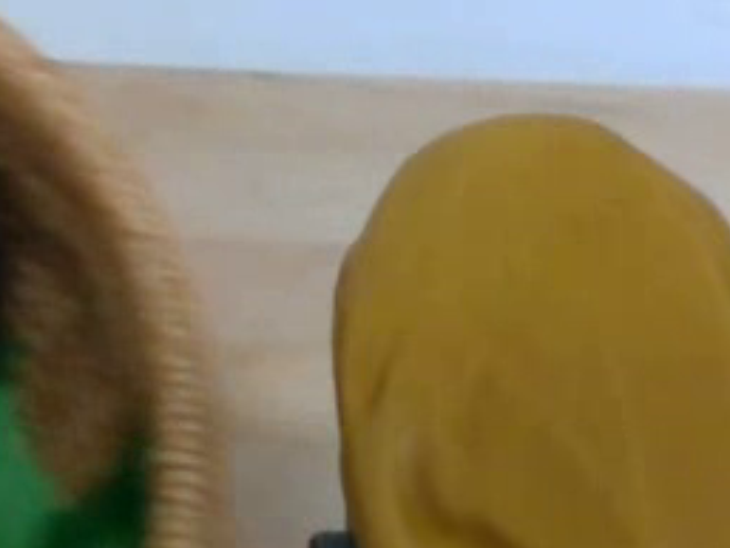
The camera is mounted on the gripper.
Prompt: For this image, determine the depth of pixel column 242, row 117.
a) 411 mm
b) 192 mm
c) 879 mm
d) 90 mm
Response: a

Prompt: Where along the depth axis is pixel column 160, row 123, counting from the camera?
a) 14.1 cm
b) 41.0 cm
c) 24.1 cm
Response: b

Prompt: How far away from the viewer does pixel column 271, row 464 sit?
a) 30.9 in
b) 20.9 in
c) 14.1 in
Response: c

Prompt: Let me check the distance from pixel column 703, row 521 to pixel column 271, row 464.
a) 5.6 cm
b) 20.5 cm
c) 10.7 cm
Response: b

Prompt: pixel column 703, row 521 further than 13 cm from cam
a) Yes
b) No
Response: a

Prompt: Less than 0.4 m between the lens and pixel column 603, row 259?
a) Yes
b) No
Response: a

